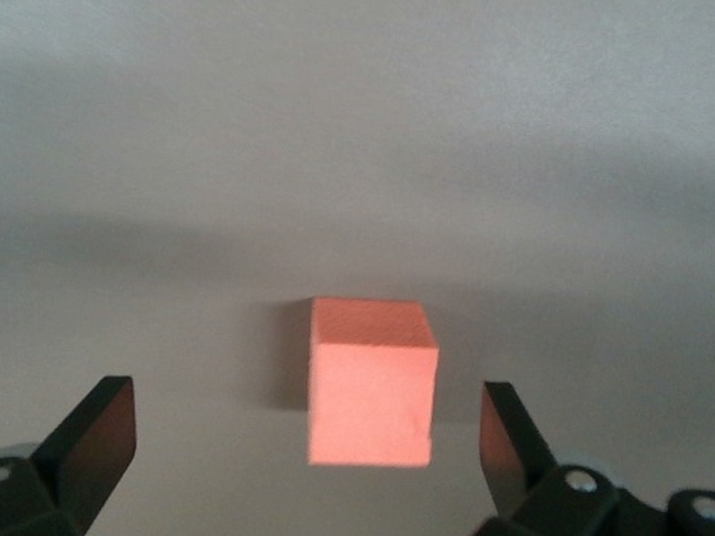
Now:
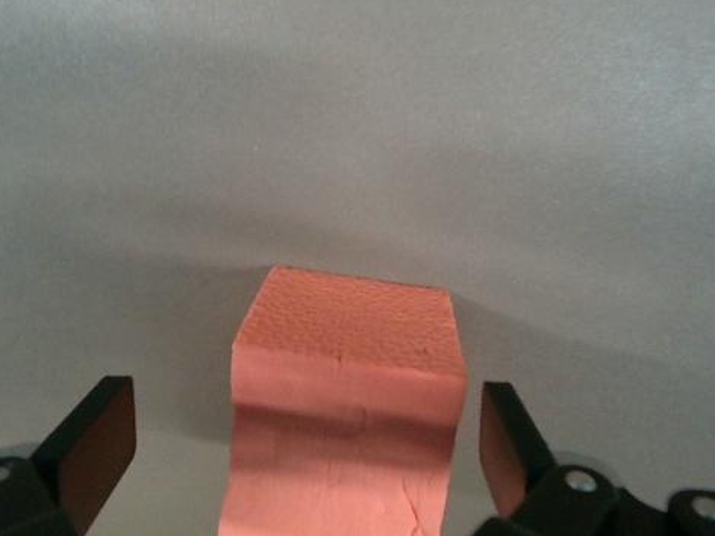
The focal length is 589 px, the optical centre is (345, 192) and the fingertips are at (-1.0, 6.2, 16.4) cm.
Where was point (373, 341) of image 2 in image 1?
[387, 334]
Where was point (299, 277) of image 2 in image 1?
[333, 303]
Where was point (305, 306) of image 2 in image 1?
[344, 319]
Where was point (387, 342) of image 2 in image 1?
[394, 334]
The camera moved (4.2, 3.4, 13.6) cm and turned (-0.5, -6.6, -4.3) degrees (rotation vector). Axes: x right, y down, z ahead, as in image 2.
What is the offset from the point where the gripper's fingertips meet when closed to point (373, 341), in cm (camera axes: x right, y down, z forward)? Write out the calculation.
Same point in image 1: (387, 334)
Lens distortion: small
Corrected for the turn = (387, 334) rotated by (0.5, 6.6, 4.3) degrees = (445, 336)
Shift in x = 445 - 373 = 72 px
Pixels from centre = 445 - 345 = 100 px
Depth = (focal length * move right - pixels from centre * move ahead) / shift = (589 * 4.2 - 100 * 13.6) / 72 = (2473.8 - 1360) / 72 = 1113.8 / 72 = 15.5 cm
Right of the camera = (x - centre x) * depth / focal length = (373 - 345) * 15.5 / 589 = 0.7 cm
Down from the camera = (y - centre y) * depth / focal length = (341 - 192) * 15.5 / 589 = 3.9 cm
From the fingertips = (right, down, depth) - fingertips = (0.7, 3.9, 15.5) - (-1.0, 6.2, 16.4) = (1.7, -2.3, -0.9) cm
Between the fingers? no
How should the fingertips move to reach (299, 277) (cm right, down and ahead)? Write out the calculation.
Same point in image 1: (333, 303)
Lens distortion: small
Corrected for the turn = (333, 303) rotated by (0.5, 6.6, 4.3) degrees = (393, 299)
Shift in x = 393 - 299 = 94 px
Pixels from centre = 393 - 345 = 48 px
Depth = (focal length * move right - pixels from centre * move ahead) / shift = (589 * 4.2 - 48 * 13.6) / 94 = (2473.8 - 652.8) / 94 = 1821 / 94 = 19.4 cm
Right of the camera = (x - centre x) * depth / focal length = (299 - 345) * 19.4 / 589 = -1.5 cm
Down from the camera = (y - centre y) * depth / focal length = (277 - 192) * 19.4 / 589 = 2.8 cm
From the fingertips = (right, down, depth) - fingertips = (-1.5, 2.8, 19.4) - (-1.0, 6.2, 16.4) = (-0.5, -3.4, 3.0) cm
Between the fingers? no
